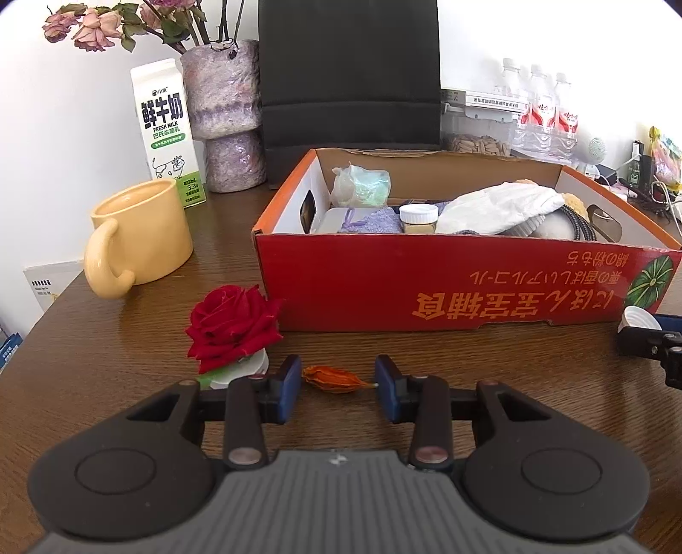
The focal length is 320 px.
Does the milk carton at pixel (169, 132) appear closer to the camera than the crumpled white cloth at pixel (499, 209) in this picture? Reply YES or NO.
NO.
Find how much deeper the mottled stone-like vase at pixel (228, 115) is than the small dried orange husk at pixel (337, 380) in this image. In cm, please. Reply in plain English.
About 23.4 centimetres further away.
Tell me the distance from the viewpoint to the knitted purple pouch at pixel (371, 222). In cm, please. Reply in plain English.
The depth is 20.5 centimetres.
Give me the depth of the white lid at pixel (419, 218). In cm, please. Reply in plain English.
About 22.8 centimetres from the camera.
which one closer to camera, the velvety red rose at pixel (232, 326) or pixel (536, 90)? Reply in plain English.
Looks like the velvety red rose at pixel (232, 326).
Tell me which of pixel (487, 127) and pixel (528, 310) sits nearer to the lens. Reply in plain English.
Pretty sure it's pixel (528, 310).
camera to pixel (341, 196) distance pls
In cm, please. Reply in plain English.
Pixel (341, 196) sits about 31.3 centimetres away.
